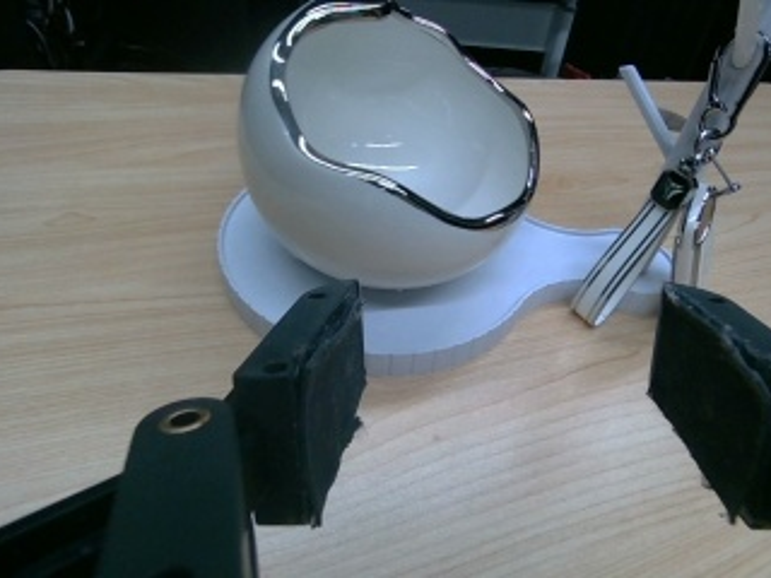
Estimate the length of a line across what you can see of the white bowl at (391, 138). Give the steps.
Actual size: about 12.1 cm
Opposite edges: (262, 43), (488, 253)
Size in pixels = sqrt((488 - 262)^2 + (253 - 43)^2) = 309 px
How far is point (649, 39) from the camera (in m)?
2.106
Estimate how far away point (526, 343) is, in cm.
26.7
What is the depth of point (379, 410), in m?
0.226
